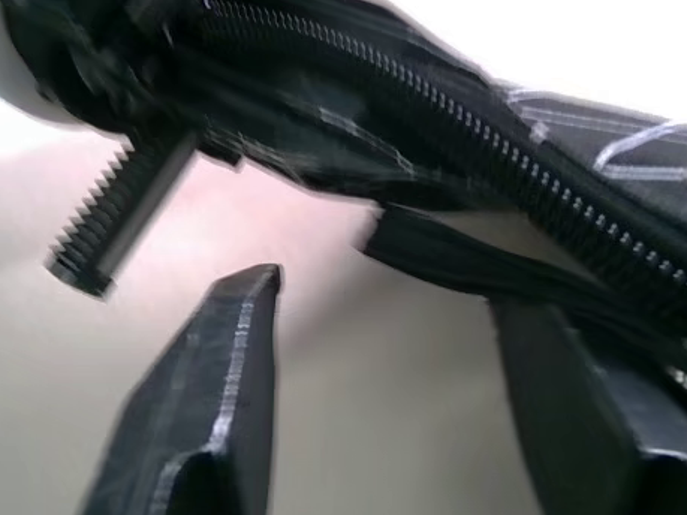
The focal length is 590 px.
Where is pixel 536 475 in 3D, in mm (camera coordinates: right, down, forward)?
(24, 27, 75)

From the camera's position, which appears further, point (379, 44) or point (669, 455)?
point (379, 44)

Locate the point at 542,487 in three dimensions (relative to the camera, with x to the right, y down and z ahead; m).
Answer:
(0.024, 0.028, 0.074)

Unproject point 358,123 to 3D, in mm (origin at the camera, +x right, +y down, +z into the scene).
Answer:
(2, -21, 91)

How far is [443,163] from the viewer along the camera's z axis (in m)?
0.084

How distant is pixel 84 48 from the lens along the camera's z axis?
98 millimetres

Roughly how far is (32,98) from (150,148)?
2.4 centimetres

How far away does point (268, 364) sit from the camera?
7.9 centimetres

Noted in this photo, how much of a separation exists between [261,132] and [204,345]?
4.5 cm

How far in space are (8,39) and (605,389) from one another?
0.107 meters

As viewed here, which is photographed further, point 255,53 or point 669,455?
point 255,53

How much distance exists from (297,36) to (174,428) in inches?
2.49

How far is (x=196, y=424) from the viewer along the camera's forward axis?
61 mm

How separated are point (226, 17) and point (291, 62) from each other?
1.5 centimetres

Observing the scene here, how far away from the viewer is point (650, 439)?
0.196 feet

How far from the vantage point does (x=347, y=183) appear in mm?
97

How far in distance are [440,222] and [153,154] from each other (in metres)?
0.063

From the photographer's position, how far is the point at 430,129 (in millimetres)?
83

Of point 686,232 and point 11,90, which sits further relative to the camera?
point 11,90

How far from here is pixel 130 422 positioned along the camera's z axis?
0.208 ft

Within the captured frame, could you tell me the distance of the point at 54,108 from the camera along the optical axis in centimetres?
11.5
